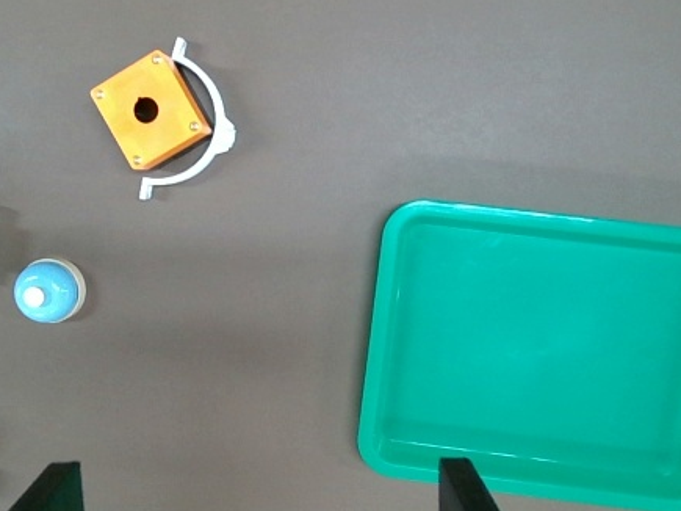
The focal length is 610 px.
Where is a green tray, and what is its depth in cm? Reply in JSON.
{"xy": [548, 474], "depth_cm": 57.0}
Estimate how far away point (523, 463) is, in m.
0.58
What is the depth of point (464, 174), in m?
0.56
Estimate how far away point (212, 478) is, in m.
0.62
